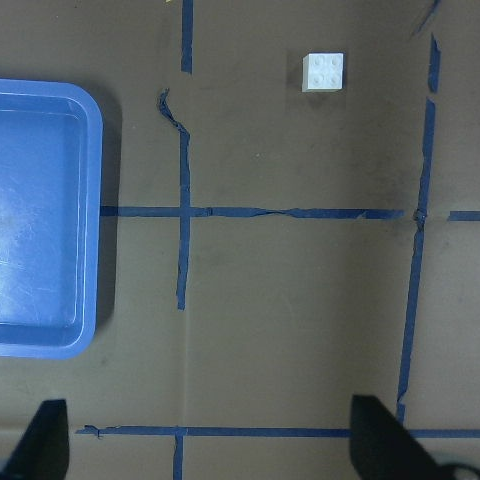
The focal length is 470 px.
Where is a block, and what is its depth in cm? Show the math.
Pixel: (322, 67)
Edge pixels: (303, 72), (342, 72)
Size in pixels = 342 − 303 = 39 px
Real size ≈ 3.6 cm
Distance from the camera = focal length × real size ÷ size in pixels = 470 × 3.6 ÷ 39 = 43.4 cm
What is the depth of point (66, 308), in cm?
48.3
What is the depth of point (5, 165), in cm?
45.9
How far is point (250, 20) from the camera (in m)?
0.438
